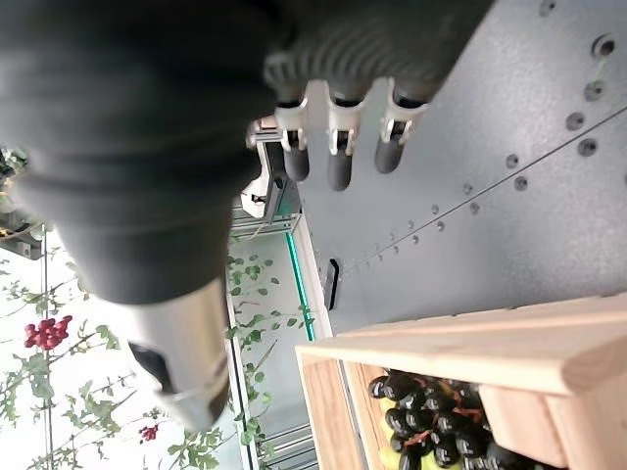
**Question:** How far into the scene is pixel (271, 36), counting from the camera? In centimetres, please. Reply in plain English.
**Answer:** The camera is 6 centimeters from pixel (271, 36).

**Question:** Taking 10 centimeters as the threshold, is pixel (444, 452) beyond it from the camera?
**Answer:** yes

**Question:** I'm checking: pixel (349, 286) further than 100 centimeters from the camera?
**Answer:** no

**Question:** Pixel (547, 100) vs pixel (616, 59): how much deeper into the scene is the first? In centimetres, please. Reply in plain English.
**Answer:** It's 4 centimeters deeper.

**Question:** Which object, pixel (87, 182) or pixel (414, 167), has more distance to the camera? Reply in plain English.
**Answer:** I'd go with pixel (414, 167).

